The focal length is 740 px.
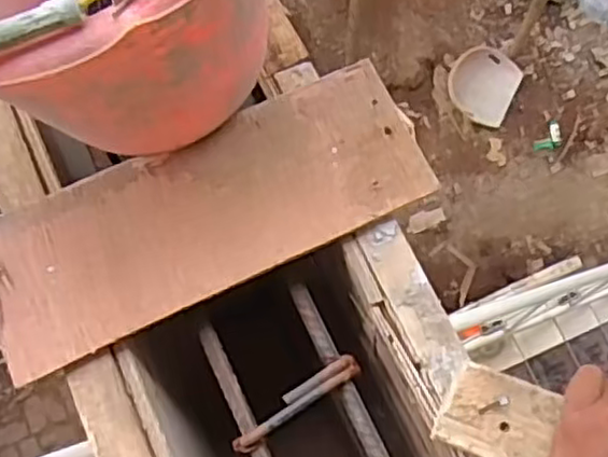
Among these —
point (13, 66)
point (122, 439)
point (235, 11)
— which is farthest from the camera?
point (122, 439)

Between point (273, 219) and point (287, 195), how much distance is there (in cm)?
2.2

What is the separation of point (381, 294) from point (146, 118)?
0.698ft

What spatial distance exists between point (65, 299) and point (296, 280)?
174 mm

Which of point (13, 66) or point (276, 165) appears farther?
point (276, 165)

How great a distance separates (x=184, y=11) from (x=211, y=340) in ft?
0.842

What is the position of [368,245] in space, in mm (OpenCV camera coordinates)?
(49, 13, 563)

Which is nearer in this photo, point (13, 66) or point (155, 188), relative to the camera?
point (13, 66)

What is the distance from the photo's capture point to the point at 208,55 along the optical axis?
1.599ft

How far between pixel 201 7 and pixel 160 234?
0.612 feet

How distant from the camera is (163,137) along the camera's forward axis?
0.540m

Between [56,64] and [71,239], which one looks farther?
[71,239]

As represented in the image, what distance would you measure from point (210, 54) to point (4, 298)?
23.6 cm

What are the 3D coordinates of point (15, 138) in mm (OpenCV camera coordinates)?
(-230, -72, 597)

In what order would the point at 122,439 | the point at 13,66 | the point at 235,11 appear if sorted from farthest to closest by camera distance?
the point at 122,439 > the point at 235,11 > the point at 13,66

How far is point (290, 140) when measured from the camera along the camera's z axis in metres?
0.576

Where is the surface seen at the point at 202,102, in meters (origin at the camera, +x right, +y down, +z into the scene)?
(-0.073, -0.090, 0.534)

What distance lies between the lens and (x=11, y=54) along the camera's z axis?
0.377m

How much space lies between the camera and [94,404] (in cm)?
53.6

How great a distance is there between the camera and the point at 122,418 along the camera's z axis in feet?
1.757

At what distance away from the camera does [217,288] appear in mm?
550

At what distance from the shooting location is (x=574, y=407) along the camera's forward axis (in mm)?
472

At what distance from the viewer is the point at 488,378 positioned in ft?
1.623
